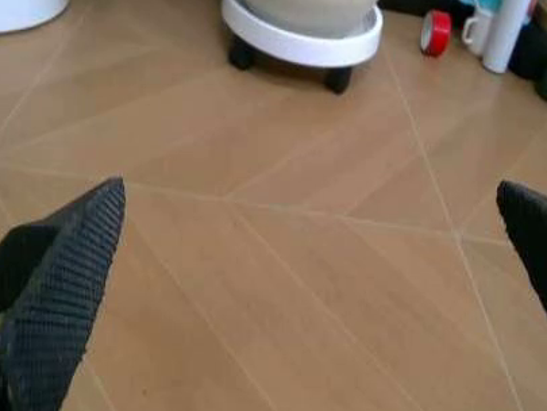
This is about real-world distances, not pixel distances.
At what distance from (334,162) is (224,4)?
40.7 cm

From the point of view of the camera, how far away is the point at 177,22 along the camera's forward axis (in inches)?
44.97

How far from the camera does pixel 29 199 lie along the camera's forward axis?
0.669 metres

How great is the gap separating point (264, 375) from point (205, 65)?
0.637 m

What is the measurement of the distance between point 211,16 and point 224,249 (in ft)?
2.291

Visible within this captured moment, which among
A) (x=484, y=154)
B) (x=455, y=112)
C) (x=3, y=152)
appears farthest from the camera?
(x=455, y=112)

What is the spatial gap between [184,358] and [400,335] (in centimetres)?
30.1

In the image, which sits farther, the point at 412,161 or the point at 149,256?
the point at 412,161

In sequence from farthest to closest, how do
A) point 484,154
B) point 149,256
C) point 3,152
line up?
point 484,154 → point 3,152 → point 149,256

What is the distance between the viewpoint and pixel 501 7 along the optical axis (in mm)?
1196

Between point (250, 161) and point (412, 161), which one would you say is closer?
point (250, 161)

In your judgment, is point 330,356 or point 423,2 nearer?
point 330,356

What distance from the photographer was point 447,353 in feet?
2.034

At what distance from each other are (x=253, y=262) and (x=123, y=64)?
0.528 metres

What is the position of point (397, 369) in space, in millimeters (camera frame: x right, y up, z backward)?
(165, -164, -590)

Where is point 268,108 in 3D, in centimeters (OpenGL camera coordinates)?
(-1.3, 15.8, -94.0)

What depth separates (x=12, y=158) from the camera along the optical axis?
0.721 meters

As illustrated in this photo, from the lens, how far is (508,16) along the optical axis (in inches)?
46.65

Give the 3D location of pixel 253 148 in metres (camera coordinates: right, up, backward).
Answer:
(-0.041, 0.084, -0.847)

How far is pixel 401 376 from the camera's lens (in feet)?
1.920

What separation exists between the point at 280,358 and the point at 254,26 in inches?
23.01

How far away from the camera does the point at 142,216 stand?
68.7 cm

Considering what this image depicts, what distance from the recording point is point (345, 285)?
0.667m
